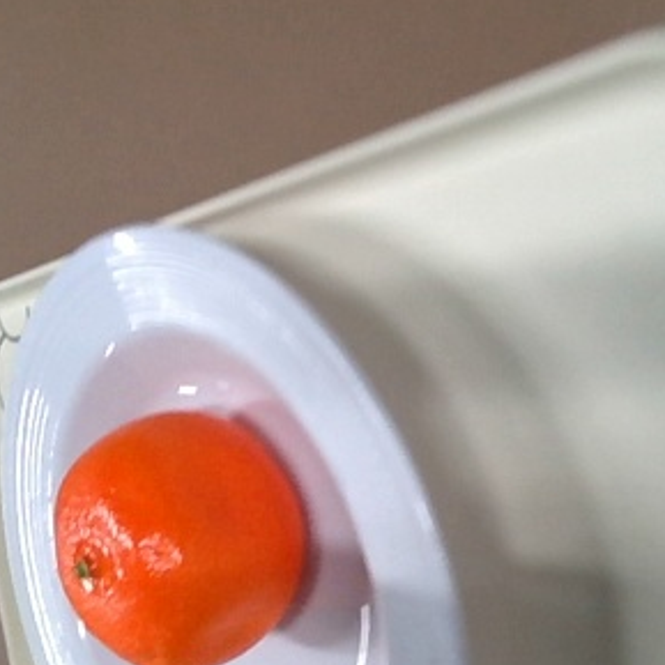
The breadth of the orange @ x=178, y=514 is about 7cm.
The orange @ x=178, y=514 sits 25cm from the camera.
